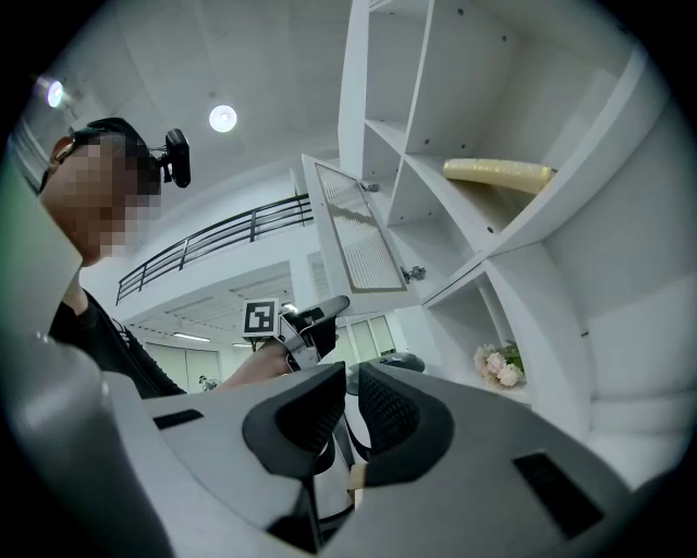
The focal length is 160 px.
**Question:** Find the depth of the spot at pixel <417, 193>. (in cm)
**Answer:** About 49.0 cm.

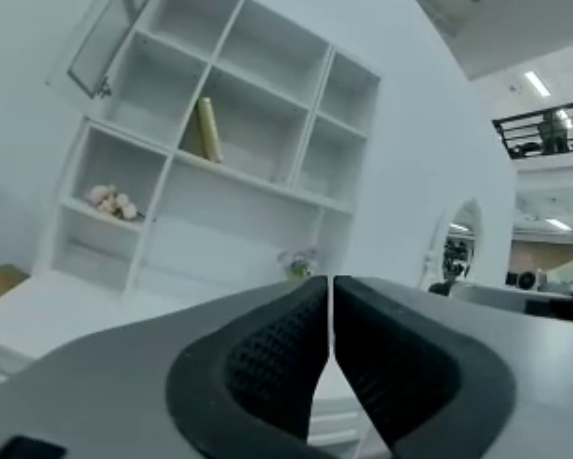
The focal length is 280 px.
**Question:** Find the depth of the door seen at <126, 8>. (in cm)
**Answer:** About 59.1 cm.

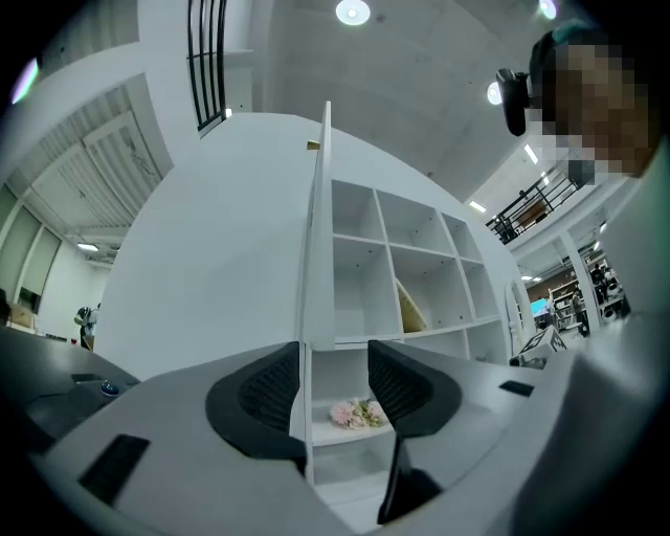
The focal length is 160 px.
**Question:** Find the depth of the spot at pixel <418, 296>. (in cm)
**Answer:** About 79.2 cm.

